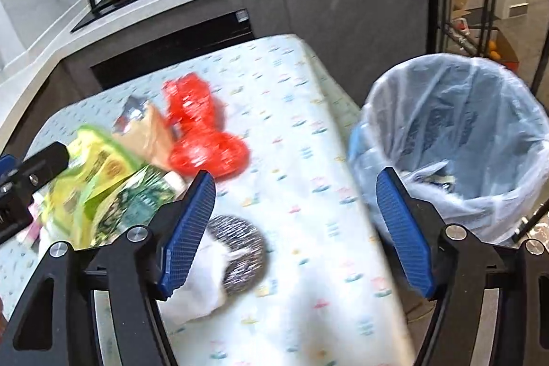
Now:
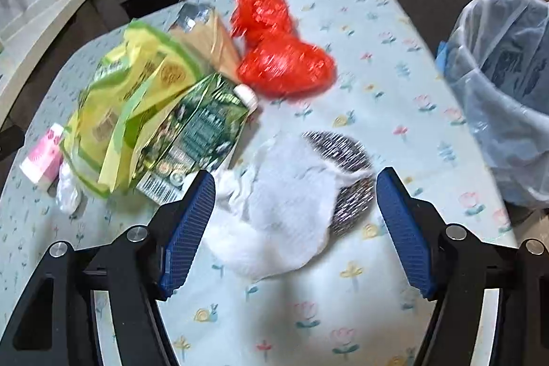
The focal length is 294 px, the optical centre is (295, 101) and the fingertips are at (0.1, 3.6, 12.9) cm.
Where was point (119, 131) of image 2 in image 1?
[80, 210]
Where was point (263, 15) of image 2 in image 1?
[189, 109]
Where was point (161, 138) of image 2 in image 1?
[111, 216]
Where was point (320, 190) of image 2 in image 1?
[213, 261]
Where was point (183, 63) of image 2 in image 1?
[123, 159]
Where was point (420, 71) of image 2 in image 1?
[321, 153]
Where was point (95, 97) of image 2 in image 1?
[62, 183]
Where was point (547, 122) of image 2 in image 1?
[438, 195]
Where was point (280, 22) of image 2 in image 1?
[204, 114]
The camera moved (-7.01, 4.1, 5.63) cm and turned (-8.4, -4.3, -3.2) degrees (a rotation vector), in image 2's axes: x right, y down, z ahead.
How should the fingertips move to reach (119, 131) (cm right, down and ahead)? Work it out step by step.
In image 1: (80, 210)
Lens distortion: too large to triangulate
Depth by eye ≈ 18.0 cm
Right of the camera ≈ -12.4 cm
Down from the camera ≈ 2.1 cm
From the fingertips = (right, down, depth) − fingertips = (-12.4, 2.1, 18.0) − (0.1, 3.6, 12.9) = (-12.5, -1.5, 5.1) cm
Between the fingers? no
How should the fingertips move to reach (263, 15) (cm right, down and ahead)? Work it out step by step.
In image 1: (189, 109)
Lens distortion: too large to triangulate
Depth by eye ≈ 29.6 cm
Right of the camera ≈ -3.4 cm
Down from the camera ≈ -8.9 cm
From the fingertips = (right, down, depth) − fingertips = (-3.4, -8.9, 29.6) − (0.1, 3.6, 12.9) = (-3.5, -12.5, 16.7) cm
Between the fingers? no
